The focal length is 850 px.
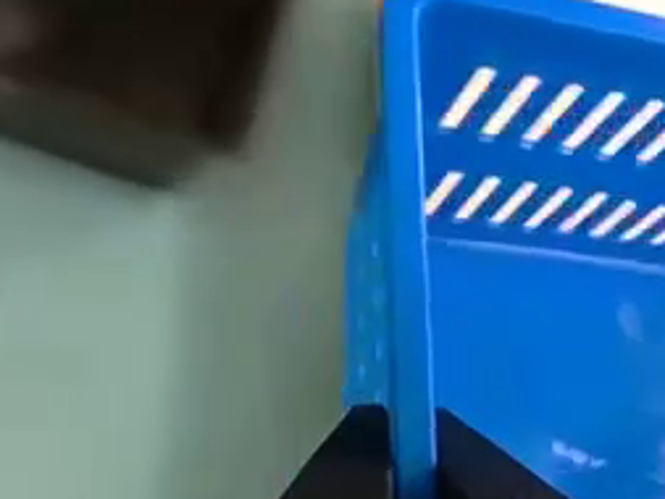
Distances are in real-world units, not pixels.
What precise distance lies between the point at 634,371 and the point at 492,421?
4.0cm

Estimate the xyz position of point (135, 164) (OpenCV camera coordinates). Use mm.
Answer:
(-57, -24, 250)

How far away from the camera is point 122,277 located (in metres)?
0.254

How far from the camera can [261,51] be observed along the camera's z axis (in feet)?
0.844

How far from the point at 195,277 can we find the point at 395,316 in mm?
169

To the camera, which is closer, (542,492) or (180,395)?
(542,492)

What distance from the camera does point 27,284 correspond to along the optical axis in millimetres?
243

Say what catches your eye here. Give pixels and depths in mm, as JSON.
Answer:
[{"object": "basket", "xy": [579, 379], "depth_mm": 185}]

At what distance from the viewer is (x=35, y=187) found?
25.6 cm

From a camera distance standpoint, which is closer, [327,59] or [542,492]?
[542,492]

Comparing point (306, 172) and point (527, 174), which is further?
point (306, 172)

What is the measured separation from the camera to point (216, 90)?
0.287m

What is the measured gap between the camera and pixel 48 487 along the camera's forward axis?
221mm

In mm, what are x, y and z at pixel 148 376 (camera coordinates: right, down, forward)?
(-52, 37, 244)

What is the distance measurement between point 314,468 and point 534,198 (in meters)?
0.110

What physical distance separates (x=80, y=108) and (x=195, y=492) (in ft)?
0.351

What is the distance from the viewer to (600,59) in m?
0.143

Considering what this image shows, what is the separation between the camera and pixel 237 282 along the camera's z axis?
267 mm
